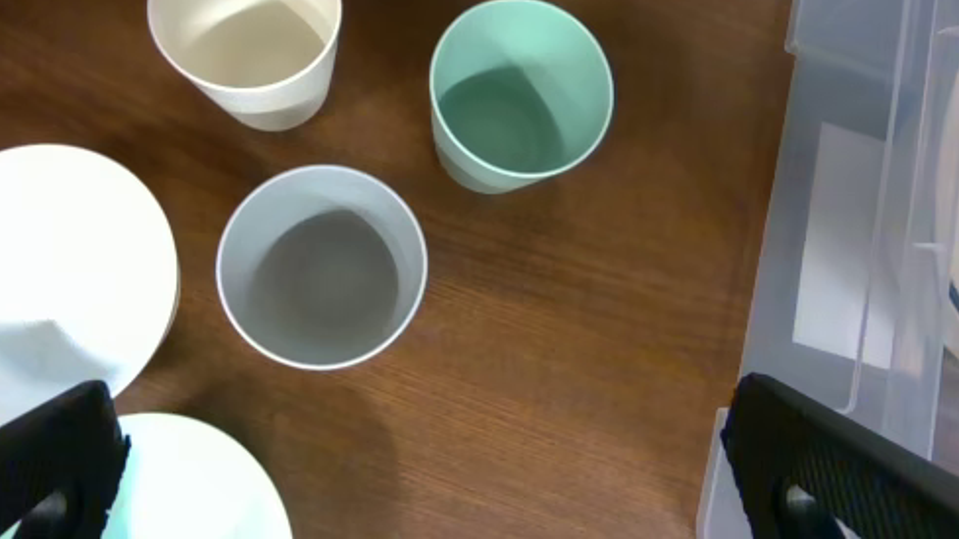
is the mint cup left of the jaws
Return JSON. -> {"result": false}
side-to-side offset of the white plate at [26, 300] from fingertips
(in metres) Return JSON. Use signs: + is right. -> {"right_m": -0.196}
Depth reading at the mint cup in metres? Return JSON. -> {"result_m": 0.319}
